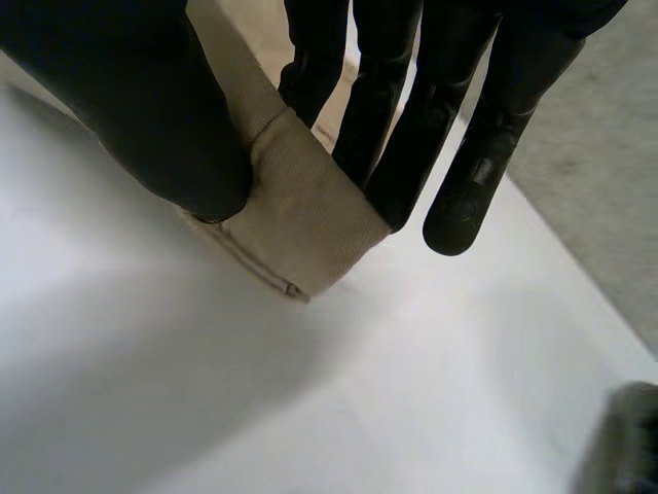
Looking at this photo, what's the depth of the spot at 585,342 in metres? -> Around 0.433 m.
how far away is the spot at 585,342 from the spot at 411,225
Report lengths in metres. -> That's roughly 0.256 m.
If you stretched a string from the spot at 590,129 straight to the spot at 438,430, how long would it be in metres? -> Just about 0.532 m.
